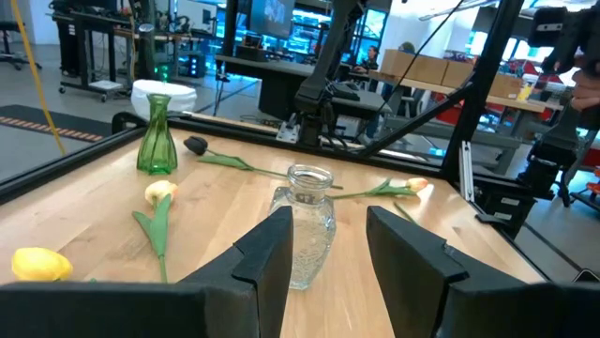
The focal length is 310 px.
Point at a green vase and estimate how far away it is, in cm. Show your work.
Position in the image: (157, 155)
Opposite edges: (157, 94), (157, 174)
Apparent size = 174 - 94 = 80 px
Real size ≈ 13.1 cm
Depth = focal length · real size / apparent size = 310 · 13.1 / 80 = 50.8 cm
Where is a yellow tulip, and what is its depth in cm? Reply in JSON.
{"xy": [161, 188], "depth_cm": 41.4}
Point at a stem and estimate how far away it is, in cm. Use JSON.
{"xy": [161, 257], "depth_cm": 32.6}
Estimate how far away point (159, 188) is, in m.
0.413
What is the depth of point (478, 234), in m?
0.526
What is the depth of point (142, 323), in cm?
3.6
